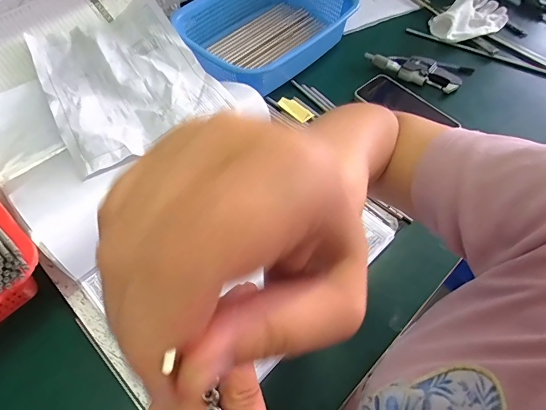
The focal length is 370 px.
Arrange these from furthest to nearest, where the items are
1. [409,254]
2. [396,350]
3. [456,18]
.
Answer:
[456,18] > [409,254] > [396,350]

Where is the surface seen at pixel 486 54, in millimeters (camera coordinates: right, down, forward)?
(362, -255, 640)

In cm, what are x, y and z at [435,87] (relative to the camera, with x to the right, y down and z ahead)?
(25.5, -18.6, 59.3)

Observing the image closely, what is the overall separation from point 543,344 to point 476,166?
108 mm

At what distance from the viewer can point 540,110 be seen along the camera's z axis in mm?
612

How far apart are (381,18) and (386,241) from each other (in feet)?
1.66

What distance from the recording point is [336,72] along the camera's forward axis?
2.088 feet

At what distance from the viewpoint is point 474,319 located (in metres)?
0.24

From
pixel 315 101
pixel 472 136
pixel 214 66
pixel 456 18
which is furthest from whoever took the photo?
pixel 456 18

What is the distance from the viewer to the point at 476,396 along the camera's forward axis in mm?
209

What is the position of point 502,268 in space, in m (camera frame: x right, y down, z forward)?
(0.139, 0.039, 0.230)

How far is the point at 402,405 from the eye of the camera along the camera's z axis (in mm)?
242

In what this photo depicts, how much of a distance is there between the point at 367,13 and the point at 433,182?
0.62 meters

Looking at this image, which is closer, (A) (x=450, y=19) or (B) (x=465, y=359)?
(B) (x=465, y=359)

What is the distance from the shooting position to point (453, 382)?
224 mm

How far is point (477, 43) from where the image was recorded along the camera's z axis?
2.140 feet

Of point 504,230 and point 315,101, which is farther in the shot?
point 315,101

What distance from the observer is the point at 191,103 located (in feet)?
1.49

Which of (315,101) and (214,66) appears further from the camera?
(315,101)

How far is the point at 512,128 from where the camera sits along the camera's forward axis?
642 mm

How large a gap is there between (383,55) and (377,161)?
0.41 m

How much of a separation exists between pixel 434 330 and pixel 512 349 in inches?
2.39

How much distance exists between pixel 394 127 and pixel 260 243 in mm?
234
